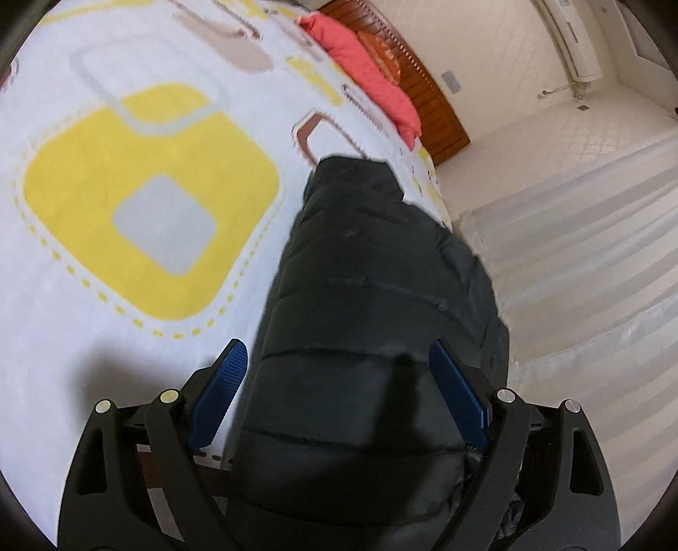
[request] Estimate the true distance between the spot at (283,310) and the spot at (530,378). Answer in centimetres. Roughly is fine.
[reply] Approx. 75 cm
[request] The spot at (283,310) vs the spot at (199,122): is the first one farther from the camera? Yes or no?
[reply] No
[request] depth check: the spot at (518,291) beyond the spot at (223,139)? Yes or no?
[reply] Yes
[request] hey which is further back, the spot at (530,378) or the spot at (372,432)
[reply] The spot at (530,378)
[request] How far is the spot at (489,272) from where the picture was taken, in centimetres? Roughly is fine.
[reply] Approx. 89 cm
